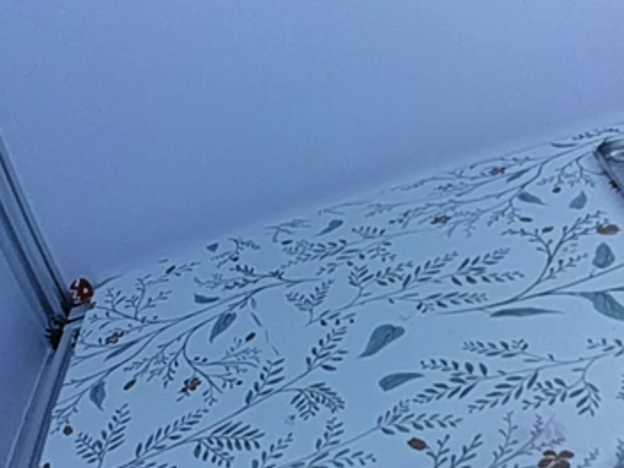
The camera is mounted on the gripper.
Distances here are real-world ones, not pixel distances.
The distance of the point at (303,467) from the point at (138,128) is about 34.9 cm.
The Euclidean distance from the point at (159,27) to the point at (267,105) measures 11.6 cm.
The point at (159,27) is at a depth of 48.1 cm.
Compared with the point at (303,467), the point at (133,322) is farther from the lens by 17.4 cm.
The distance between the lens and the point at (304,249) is 46.6 cm.
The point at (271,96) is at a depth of 51.7 cm.
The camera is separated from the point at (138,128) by 51.2 cm.
